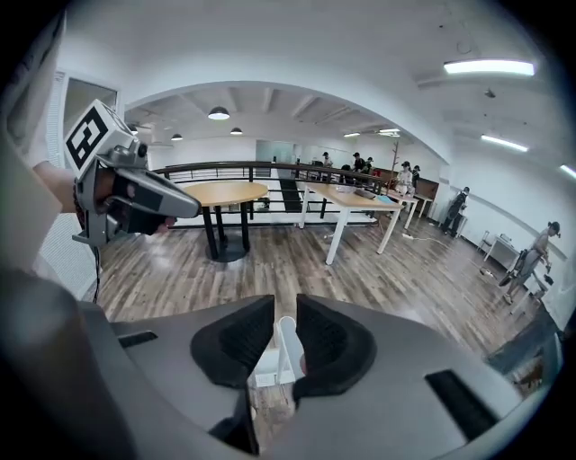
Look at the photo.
the surface at (224, 128) z-depth (metres): 5.4
depth difference (the surface at (360, 240) farther than the surface at (267, 252)) (metres): 0.4
the surface at (200, 136) camera depth (metres): 5.3
depth at the surface at (379, 126) (metres): 4.3
measured distance the surface at (360, 240) to the surface at (267, 252) (metres): 1.5
the surface at (389, 195) or the surface at (354, 128) in front: surface at (389, 195)
